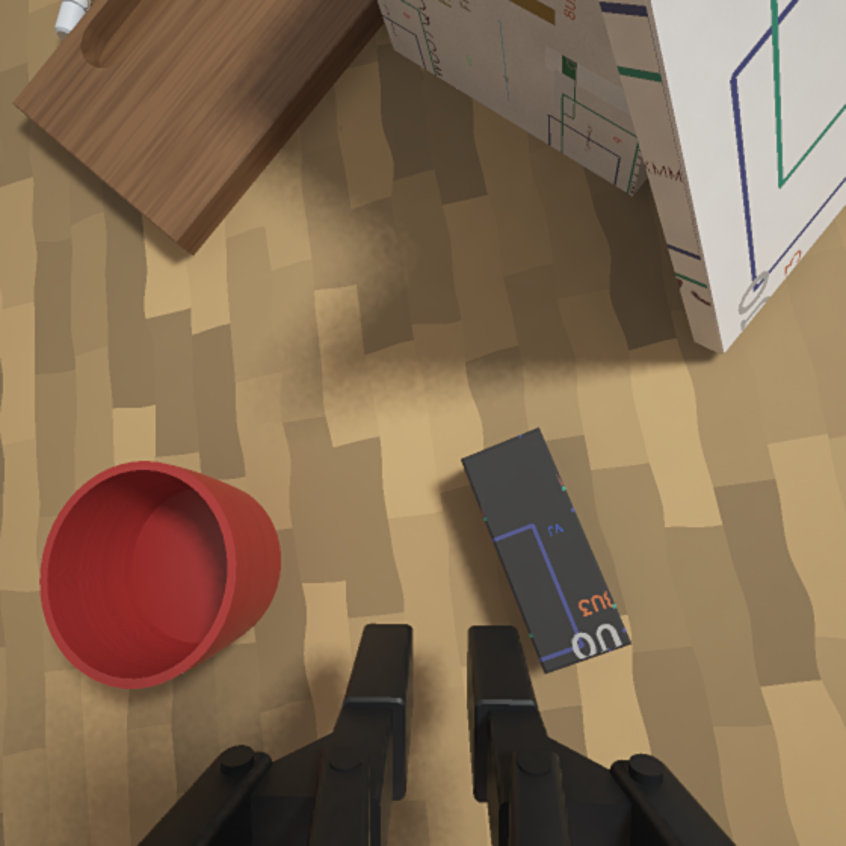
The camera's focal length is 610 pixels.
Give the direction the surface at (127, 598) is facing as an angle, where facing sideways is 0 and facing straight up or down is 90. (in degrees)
9
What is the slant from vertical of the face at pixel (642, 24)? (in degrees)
1
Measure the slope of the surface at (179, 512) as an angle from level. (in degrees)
0
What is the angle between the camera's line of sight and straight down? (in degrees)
15
